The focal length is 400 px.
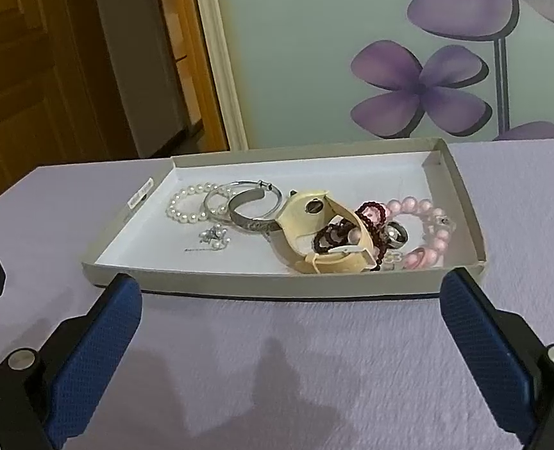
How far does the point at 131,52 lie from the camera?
6.440 ft

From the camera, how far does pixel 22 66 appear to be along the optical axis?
4.092 feet

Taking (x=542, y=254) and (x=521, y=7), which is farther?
(x=521, y=7)

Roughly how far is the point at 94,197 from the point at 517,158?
1.570ft

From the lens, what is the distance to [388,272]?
241 mm

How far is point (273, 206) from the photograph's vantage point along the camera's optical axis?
1.203 feet

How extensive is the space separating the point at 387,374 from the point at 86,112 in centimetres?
185.7

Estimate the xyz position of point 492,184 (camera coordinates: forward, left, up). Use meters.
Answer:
(0.329, -0.200, 0.033)

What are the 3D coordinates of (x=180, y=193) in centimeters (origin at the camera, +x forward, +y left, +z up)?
(41.5, 10.3, 3.2)

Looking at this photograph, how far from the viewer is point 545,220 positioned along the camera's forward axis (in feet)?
0.902

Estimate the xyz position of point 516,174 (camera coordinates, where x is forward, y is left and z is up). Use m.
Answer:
(0.330, -0.230, 0.042)

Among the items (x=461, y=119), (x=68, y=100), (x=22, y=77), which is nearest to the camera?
(x=461, y=119)

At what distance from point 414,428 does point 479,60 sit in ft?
2.301

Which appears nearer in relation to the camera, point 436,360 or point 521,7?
point 436,360

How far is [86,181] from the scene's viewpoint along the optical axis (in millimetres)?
485

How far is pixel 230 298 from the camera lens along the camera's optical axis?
0.286 meters

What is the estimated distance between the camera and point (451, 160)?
0.336m

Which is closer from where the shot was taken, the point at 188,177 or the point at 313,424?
the point at 313,424

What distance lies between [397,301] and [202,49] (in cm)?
69.1

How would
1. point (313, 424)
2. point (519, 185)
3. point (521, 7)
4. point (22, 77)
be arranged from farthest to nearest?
point (22, 77) > point (521, 7) > point (519, 185) > point (313, 424)

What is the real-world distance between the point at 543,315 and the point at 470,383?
72mm

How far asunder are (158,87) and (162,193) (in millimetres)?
2121

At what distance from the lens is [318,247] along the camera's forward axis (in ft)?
0.988
